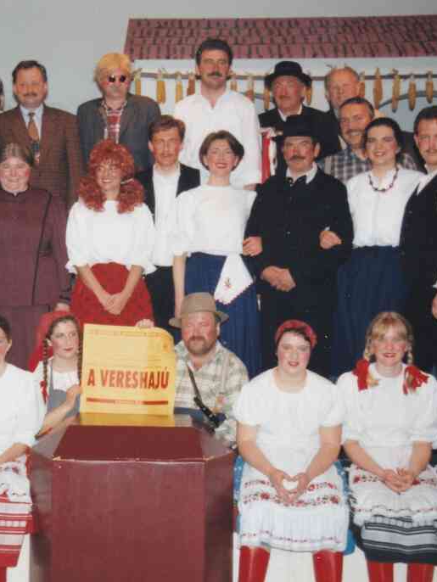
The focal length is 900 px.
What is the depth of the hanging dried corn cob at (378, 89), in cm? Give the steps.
Opposite edges: (379, 71), (378, 108)
Actual size ≈ 28.9 cm
Apparent size = √((379 − 378)² + (108 − 71)²) = 37 px
Depth = focal length × actual size / apparent size = 900 × 28.9 / 37 = 703.0 cm
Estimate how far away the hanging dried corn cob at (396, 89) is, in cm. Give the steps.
Opposite edges: (398, 72), (394, 111)
Actual size ≈ 30.5 cm
Apparent size = √((398 − 394)² + (111 − 72)²) = 39 px
Depth = focal length × actual size / apparent size = 900 × 30.5 / 39 = 703.8 cm
